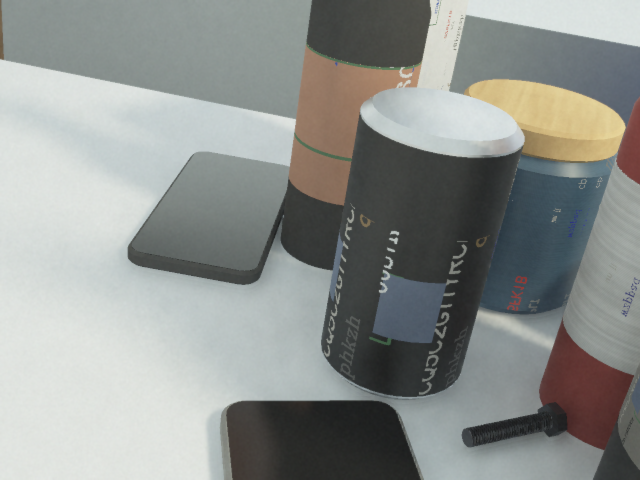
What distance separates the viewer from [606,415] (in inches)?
13.32

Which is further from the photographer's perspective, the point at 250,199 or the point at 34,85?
the point at 34,85

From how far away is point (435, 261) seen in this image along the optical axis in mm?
318

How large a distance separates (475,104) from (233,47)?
326.0 cm

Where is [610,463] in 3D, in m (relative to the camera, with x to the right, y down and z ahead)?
(0.105, 0.081, 0.296)

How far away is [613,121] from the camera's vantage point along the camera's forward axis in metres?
0.409

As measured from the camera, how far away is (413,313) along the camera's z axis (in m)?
0.330

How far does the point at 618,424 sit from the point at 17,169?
374 millimetres

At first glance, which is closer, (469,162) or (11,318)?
(469,162)

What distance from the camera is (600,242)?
1.067 ft

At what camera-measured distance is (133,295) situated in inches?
15.68

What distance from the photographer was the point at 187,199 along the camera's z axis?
478mm

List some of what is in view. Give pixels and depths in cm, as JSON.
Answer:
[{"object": "can", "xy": [417, 238], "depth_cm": 31.4}]

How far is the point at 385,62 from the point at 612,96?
3.518m

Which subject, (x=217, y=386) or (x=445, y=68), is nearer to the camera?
(x=217, y=386)

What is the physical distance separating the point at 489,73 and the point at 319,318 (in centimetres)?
345.5

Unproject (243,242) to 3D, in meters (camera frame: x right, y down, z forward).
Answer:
(-0.041, 0.001, 0.443)

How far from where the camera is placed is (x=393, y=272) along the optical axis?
12.73 inches
